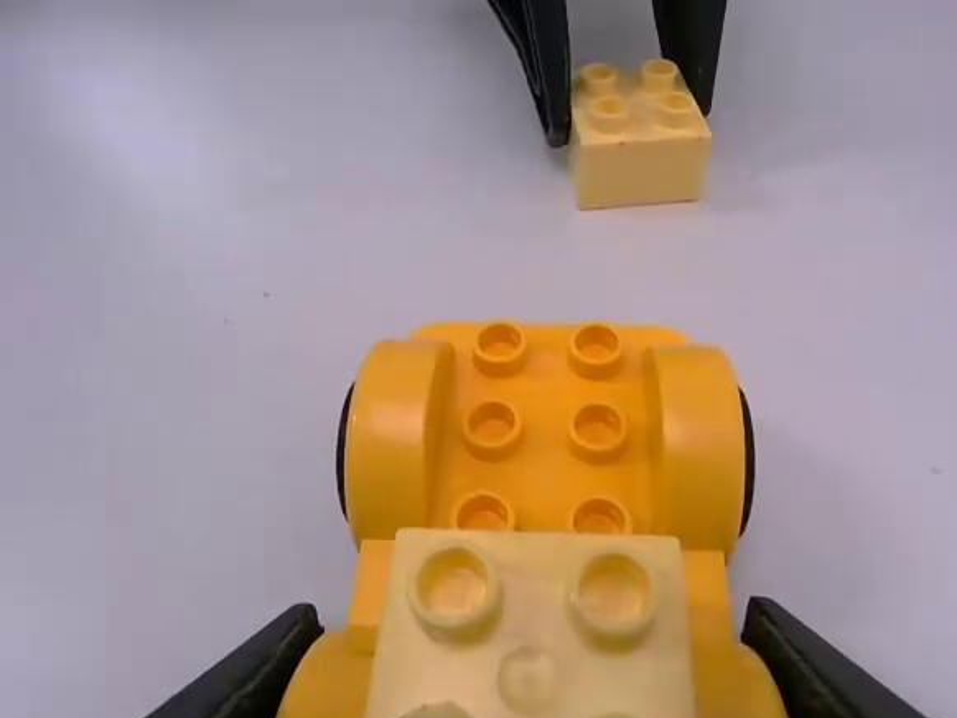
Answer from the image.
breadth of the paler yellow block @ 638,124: 33 millimetres.
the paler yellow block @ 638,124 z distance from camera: 156 millimetres.
